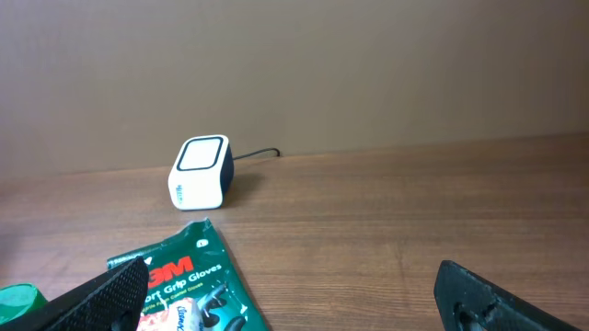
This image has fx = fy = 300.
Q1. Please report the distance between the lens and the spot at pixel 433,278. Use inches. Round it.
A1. 12 in

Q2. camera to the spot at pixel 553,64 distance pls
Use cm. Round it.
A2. 51 cm

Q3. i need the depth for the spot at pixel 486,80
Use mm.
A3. 532 mm

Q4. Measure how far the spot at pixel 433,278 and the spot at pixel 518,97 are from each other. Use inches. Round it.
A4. 17 in

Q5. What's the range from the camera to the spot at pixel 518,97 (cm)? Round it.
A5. 54 cm

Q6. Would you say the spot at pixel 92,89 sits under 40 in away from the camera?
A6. yes

